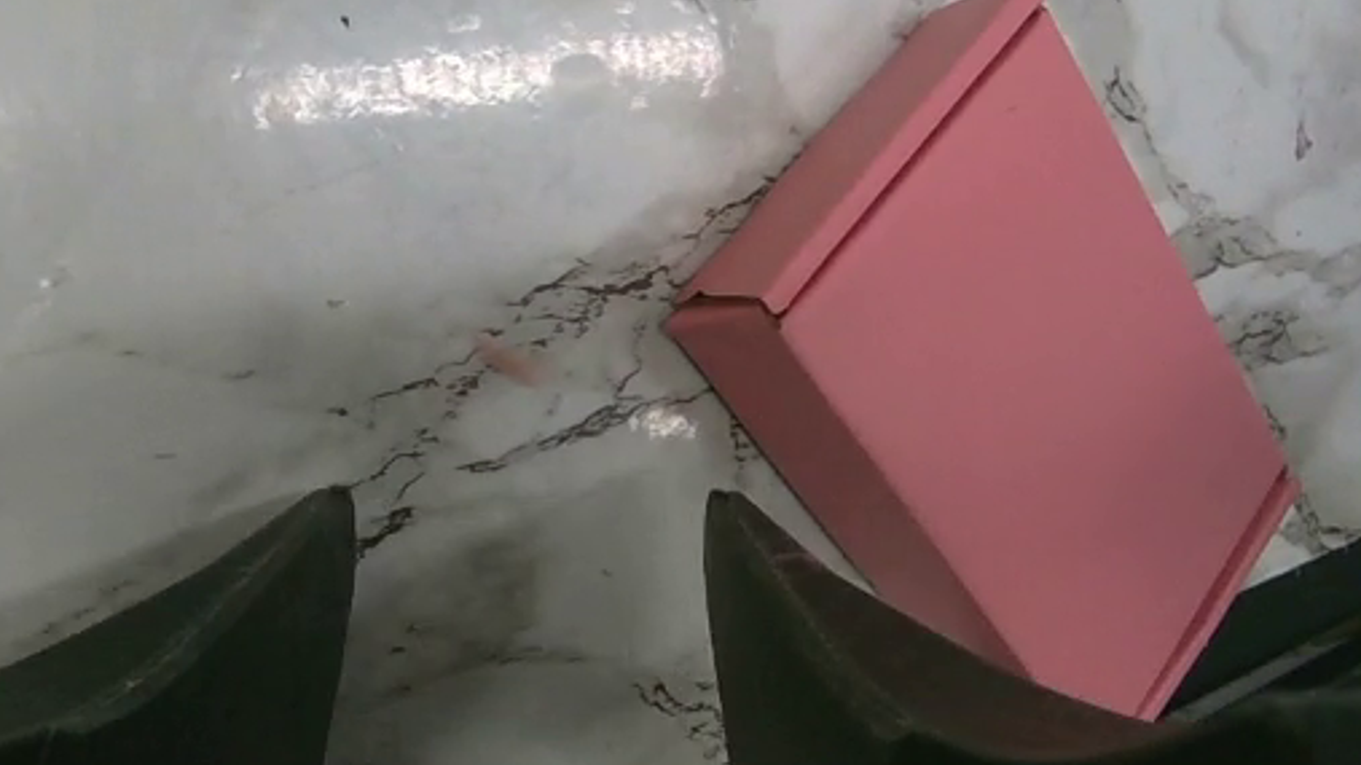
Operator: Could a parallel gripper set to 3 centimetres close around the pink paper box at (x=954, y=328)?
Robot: No
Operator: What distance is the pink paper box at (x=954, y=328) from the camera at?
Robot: It's 0.174 metres away.
